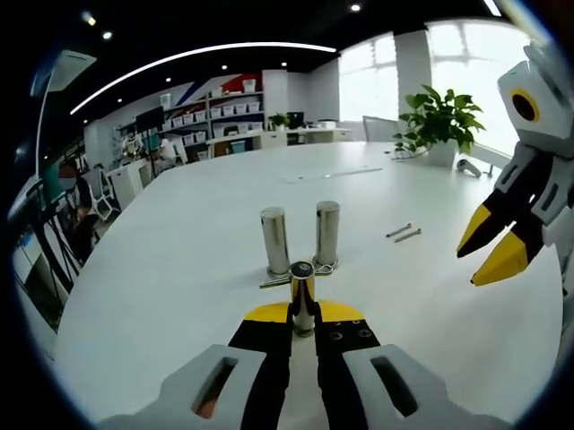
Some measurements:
What margin of depth does the spot at (302, 93) have over the spot at (174, 215)? [millimeters] 4447 millimeters.
How far does the camera sit from the spot at (415, 122)? [millimeters] 602 millimeters.
How far away does the spot at (205, 98) sit from the point where this was shot? [millimeters] 3729 millimeters.
For this image, determine the depth of the spot at (405, 147). [millimeters] 600 millimeters.
Need depth of the spot at (306, 169) from the camera. [millimeters] 512 millimeters.
I'd like the distance from the camera to the spot at (232, 267). [millimeters] 186 millimeters.
Checking: how far is the spot at (306, 169) from the spot at (415, 122)? [millimeters] 541 millimeters.
